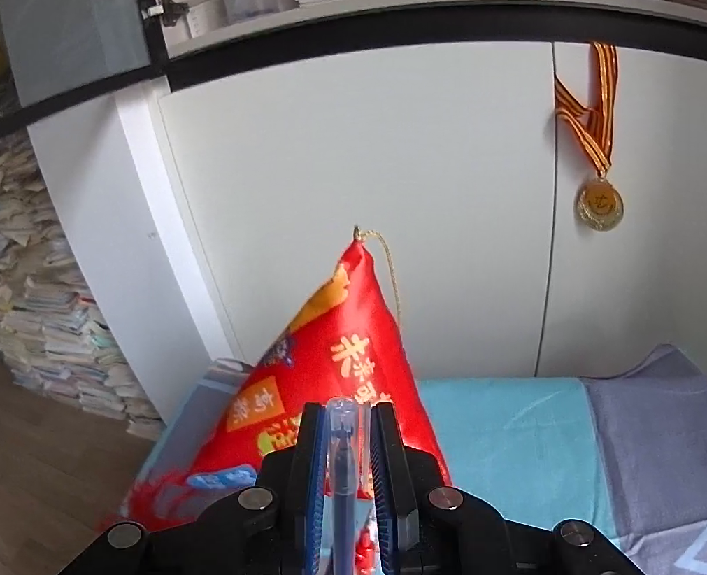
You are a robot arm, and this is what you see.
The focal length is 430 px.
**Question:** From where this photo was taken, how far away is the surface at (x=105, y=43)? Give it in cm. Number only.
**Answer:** 42.1

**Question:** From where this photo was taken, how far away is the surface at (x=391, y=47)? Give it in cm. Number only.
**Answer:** 44.9

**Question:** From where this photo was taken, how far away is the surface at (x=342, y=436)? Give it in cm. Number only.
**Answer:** 11.8

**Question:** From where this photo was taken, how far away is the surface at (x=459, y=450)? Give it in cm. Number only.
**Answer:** 34.7

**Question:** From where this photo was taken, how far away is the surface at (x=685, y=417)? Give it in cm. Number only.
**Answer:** 31.2

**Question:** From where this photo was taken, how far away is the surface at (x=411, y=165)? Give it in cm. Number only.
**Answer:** 51.5

